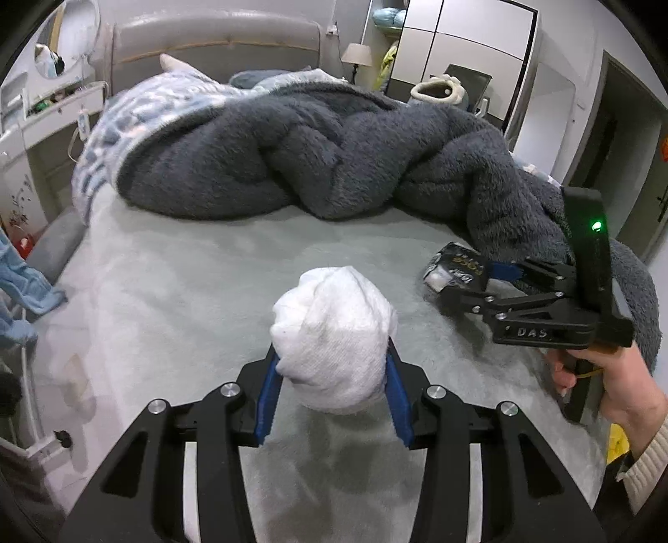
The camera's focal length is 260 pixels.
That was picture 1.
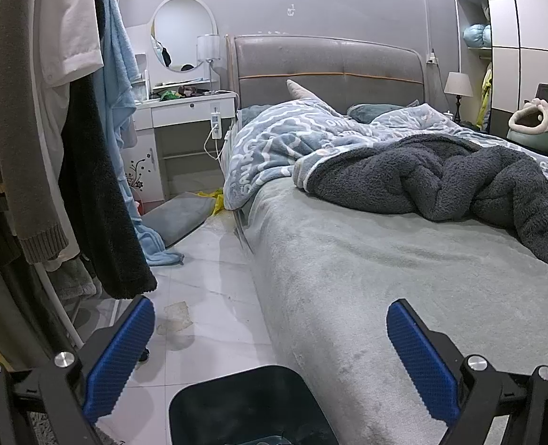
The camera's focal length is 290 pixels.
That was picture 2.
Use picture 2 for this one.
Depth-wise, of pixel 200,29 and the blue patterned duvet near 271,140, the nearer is the blue patterned duvet near 271,140.
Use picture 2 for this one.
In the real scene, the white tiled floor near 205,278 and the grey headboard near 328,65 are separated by 153.9 centimetres, point to point.
